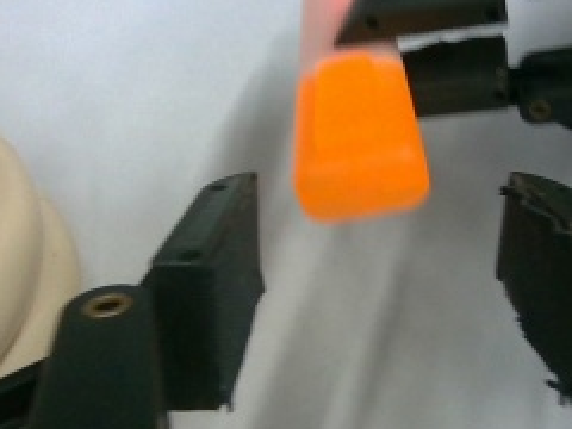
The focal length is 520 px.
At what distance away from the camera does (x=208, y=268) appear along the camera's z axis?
7.5 centimetres

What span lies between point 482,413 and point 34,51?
0.233 m

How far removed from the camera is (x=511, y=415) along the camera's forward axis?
16.7cm

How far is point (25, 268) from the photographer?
135 millimetres

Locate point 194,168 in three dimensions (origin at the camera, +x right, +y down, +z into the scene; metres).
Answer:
(-0.036, -0.019, 0.209)

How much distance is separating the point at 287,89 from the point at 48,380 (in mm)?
188

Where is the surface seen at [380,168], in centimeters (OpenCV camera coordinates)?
(2.0, -1.0, 10.8)

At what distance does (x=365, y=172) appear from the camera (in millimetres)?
109

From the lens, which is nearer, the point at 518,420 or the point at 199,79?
the point at 518,420

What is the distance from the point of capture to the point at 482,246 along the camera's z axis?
0.196 m

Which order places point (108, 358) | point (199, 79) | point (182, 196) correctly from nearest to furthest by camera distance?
point (108, 358) < point (182, 196) < point (199, 79)

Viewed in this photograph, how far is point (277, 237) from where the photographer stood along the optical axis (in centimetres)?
19.6

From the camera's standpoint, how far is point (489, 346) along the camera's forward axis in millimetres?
177

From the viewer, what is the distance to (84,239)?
0.194 m

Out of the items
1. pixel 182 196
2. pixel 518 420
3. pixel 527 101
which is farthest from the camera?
pixel 182 196

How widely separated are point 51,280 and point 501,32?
0.752 ft

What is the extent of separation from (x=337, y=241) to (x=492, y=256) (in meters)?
0.060

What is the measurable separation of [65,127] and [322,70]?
0.131 metres

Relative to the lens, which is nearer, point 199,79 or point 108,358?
point 108,358

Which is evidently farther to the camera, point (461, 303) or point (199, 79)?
point (199, 79)

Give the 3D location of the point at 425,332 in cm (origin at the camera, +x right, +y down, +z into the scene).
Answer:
(4.9, 4.1, 17.9)

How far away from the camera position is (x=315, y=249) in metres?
0.194

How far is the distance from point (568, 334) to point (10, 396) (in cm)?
7.8
